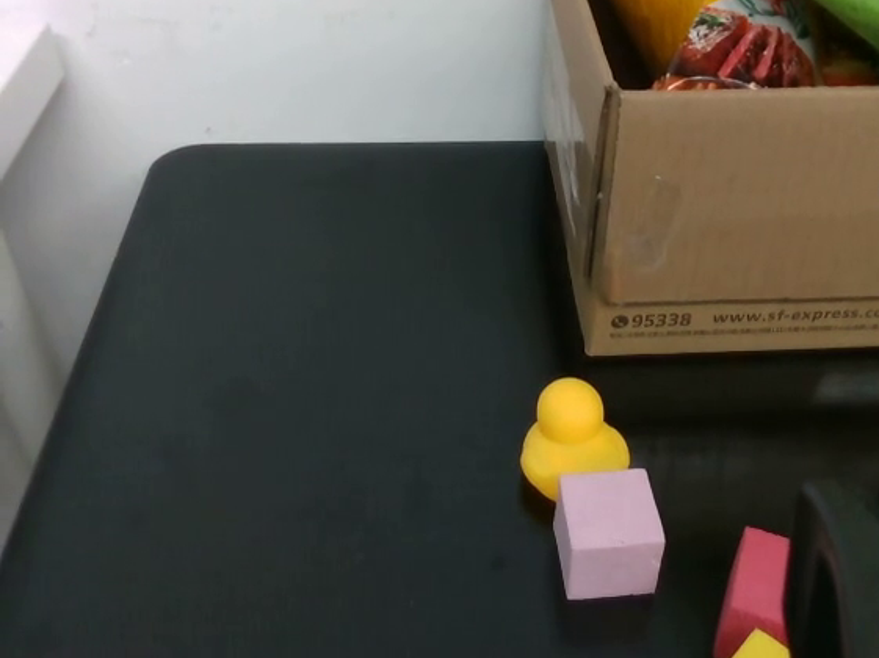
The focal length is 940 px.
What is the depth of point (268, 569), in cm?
38.5
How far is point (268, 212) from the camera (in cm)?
57.3
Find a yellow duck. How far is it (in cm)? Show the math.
Pixel: (569, 441)
Opposite edges: (520, 459), (604, 417)
Size in the image = sqrt((604 - 520)**2 + (459 - 417)**2) = 94 px
Real size ~ 4.1 cm
Distance from the camera = focal length * real size / size in the image = 940 * 4.1 / 94 = 41.0 cm
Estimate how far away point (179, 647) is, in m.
0.359
